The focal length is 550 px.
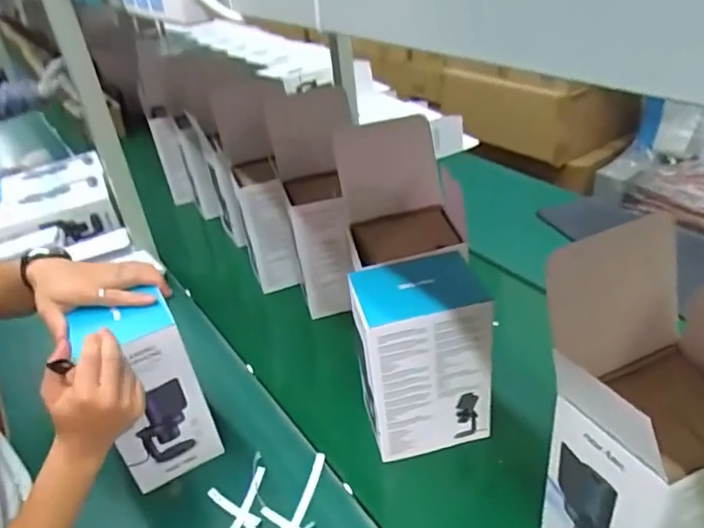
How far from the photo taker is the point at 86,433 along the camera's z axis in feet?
1.923

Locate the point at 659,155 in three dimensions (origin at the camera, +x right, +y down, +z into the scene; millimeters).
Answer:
(881, -311, 1584)

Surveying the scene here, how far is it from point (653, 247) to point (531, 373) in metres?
0.561

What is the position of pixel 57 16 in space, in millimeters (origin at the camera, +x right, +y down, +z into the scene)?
(-495, -416, 931)

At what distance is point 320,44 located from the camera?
1.754 meters

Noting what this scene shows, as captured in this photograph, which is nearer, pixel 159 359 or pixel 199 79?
pixel 159 359

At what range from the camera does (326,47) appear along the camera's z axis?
5.694 feet

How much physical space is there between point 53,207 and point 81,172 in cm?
13.9

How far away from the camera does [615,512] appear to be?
487 mm

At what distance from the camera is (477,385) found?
2.274ft

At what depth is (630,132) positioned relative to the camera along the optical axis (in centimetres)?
173.6

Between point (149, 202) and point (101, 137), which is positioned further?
point (149, 202)

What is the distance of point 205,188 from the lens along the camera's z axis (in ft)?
4.183

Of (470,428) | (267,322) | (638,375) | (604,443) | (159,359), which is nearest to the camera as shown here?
(604,443)

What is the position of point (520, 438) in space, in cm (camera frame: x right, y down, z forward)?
(23.0, 23.8, 75.2)

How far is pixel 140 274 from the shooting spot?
69.5cm

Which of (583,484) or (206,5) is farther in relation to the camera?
(583,484)

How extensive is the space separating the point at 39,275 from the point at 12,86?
133.1 cm

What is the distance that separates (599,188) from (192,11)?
56.41 inches

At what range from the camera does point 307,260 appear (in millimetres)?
961

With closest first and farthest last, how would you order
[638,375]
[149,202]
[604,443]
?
1. [604,443]
2. [638,375]
3. [149,202]

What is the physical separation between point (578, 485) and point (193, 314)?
0.729 metres

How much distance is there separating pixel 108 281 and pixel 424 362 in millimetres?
401
